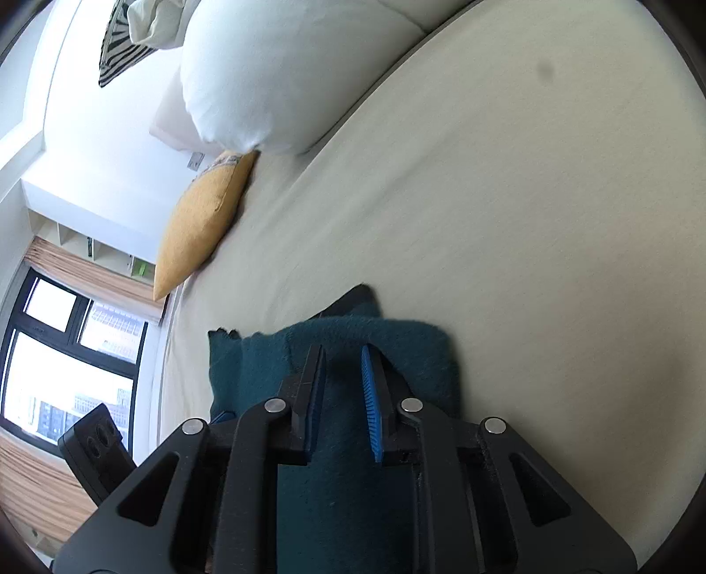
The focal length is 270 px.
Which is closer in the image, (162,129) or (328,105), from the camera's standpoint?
(328,105)

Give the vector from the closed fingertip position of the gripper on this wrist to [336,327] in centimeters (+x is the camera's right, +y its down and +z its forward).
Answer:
(-0.6, -1.5, 0.5)

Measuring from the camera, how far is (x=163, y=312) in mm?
2426

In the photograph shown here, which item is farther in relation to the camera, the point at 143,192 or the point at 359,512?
the point at 143,192

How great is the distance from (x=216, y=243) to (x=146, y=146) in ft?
6.48

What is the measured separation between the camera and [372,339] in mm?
119

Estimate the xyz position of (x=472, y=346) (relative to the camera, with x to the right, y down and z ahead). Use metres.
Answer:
(0.045, 0.022, 0.087)

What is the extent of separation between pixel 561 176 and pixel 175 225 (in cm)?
76.2

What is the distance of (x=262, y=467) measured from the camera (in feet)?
0.18

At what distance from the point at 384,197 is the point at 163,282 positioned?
0.74 metres

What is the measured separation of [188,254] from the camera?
59.7 centimetres

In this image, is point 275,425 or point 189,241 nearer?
point 275,425

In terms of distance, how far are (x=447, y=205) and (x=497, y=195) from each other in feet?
0.09

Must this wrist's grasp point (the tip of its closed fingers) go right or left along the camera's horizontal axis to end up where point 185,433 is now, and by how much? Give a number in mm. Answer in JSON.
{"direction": "left", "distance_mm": 49}

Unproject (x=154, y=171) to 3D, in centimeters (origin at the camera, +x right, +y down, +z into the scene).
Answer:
(-164.1, -95.7, 176.0)

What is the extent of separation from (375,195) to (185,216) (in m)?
0.61

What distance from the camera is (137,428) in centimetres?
178.8

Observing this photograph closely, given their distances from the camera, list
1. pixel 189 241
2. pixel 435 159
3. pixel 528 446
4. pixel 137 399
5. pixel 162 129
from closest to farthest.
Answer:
pixel 528 446 < pixel 435 159 < pixel 189 241 < pixel 162 129 < pixel 137 399

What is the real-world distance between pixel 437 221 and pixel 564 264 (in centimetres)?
6.5

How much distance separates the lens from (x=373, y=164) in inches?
7.34

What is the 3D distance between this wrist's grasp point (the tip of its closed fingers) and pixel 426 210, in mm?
83

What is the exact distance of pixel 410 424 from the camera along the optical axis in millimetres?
75

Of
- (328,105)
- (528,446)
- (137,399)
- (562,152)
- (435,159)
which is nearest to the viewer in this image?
(528,446)

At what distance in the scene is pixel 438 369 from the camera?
95mm

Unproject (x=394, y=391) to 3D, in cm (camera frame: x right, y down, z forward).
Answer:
(1.7, 3.8, 8.9)

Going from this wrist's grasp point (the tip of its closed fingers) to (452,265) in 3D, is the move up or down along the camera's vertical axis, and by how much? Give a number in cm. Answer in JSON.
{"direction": "up", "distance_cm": 4.4}

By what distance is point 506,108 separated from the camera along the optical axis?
10.6cm
